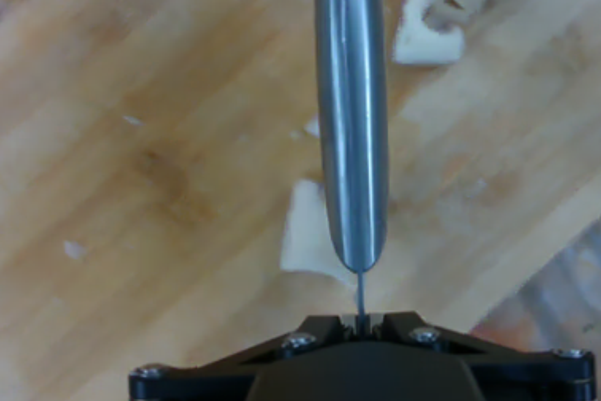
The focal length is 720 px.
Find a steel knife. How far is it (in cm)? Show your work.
Pixel: (352, 78)
Edge pixels: (319, 112), (386, 110)
Size in the image = √((386 − 319)² + (112 − 110)²) = 67 px
Real size ≈ 1.5 cm
Depth = focal length × real size ÷ size in the image = 720 × 1.5 ÷ 67 = 16.1 cm
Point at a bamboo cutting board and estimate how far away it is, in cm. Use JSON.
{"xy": [94, 159], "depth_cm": 30.8}
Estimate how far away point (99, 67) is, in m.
0.304
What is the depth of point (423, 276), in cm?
32.3
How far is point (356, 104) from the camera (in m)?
0.161
